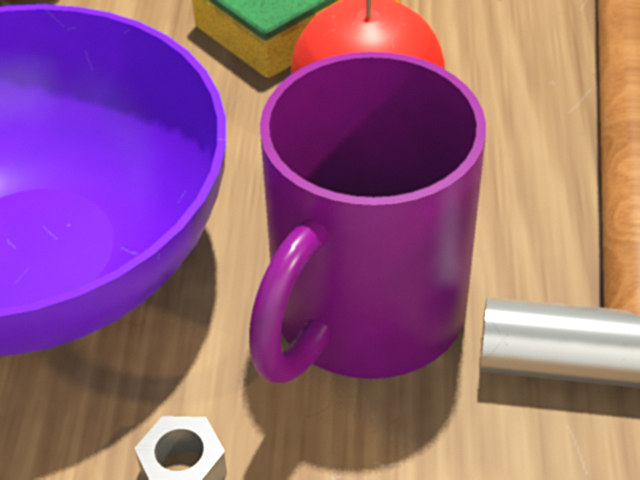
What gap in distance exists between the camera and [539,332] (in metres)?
0.411

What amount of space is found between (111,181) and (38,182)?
0.031 m

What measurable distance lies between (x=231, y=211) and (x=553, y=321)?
0.143m

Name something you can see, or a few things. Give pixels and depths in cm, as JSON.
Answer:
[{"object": "mug", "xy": [366, 249], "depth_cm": 37.9}]

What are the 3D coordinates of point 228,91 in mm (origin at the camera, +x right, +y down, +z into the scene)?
(-41, -66, 537)

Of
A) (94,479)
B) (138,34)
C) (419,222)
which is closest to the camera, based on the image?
(419,222)

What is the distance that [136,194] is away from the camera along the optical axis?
0.484 metres

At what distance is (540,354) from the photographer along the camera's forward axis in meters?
0.411

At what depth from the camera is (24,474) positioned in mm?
407

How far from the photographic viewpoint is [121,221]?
0.478 m

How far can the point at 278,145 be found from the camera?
411 millimetres

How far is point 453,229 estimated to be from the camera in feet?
1.271

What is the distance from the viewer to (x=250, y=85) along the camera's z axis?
0.540 metres

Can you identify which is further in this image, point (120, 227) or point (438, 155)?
point (120, 227)

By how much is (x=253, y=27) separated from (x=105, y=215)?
10.9 cm

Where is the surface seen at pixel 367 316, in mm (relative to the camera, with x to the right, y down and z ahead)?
(16, 26, 404)

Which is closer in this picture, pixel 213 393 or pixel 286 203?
pixel 286 203

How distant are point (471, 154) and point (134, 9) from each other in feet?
0.845
